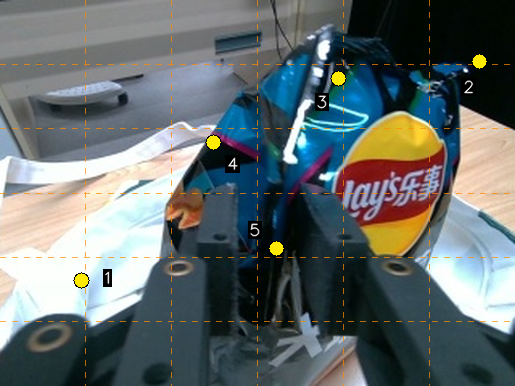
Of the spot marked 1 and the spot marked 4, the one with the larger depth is the spot marked 1.
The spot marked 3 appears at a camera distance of 0.12 m.
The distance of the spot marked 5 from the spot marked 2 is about 1.37 m.
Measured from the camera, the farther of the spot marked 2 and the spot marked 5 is the spot marked 2.
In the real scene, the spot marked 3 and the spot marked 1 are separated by 0.21 m, point to point.
